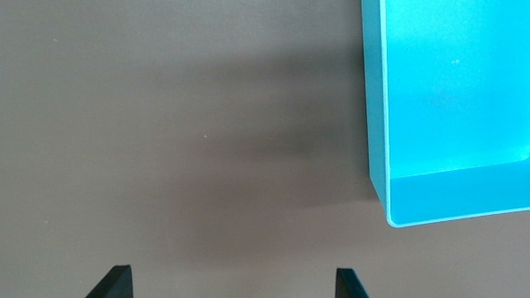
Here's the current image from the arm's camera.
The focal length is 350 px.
The gripper must shift which way to line up with the blue box at (453,2), left or right? -> I'd say right.
how much up/down does the arm need to go, in the end effector's frame, to face the blue box at (453,2) straight on -> Offset is 206 mm up.
Report the distance the blue box at (453,2) lies ahead of the fingertips along the gripper's heading. -> Still 264 mm.
